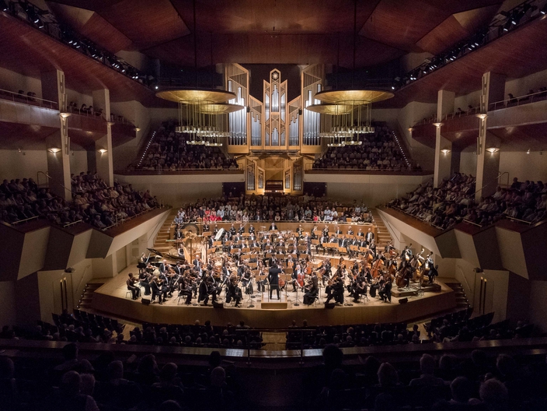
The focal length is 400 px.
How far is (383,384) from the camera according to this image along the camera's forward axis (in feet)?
9.42

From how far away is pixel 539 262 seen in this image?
7.55m

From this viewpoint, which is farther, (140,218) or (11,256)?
(140,218)

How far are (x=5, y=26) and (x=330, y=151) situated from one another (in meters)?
13.6

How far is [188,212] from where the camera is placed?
1613cm

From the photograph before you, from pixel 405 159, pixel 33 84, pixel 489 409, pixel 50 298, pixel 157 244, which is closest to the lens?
pixel 489 409

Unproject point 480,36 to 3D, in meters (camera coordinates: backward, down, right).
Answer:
(-10.90, -4.57, 5.60)

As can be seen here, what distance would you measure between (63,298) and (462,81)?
13.9m

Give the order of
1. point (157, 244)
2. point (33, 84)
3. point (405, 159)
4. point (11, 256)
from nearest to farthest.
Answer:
point (11, 256), point (33, 84), point (157, 244), point (405, 159)

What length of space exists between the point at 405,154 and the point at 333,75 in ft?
16.4

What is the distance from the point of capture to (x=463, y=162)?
1619cm

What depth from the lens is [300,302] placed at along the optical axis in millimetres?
10459

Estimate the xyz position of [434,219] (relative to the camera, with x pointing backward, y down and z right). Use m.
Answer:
(-11.45, 0.41, 4.58)

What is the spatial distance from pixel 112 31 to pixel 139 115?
5584 mm

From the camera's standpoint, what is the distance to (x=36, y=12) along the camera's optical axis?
370 inches

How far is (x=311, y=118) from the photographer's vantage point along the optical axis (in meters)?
18.7

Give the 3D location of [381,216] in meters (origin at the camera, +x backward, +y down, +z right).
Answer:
(-16.85, 0.44, 4.54)

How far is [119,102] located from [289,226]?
30.8 ft

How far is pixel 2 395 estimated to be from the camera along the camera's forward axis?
281 cm

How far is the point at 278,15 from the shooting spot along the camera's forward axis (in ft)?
44.7

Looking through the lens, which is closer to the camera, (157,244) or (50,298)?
(50,298)

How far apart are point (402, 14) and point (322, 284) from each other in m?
8.74

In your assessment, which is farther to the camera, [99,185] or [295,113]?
[295,113]
